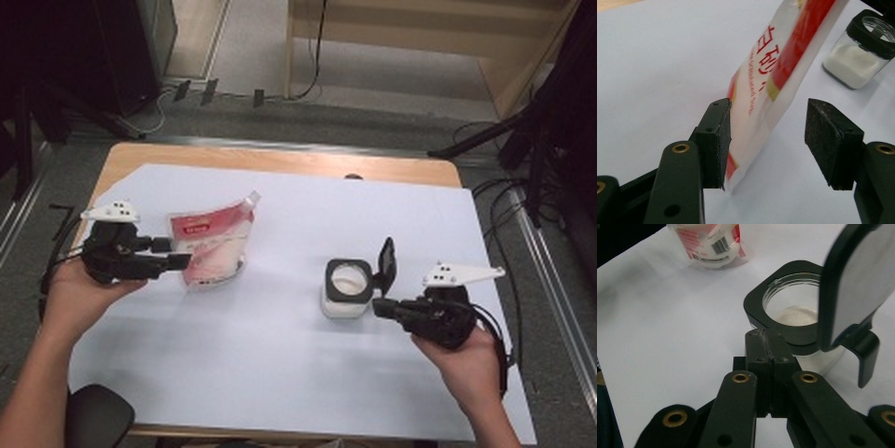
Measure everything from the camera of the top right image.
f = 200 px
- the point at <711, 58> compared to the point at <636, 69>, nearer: the point at <636, 69>
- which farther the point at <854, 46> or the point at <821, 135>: the point at <854, 46>
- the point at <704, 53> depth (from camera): 0.280 m
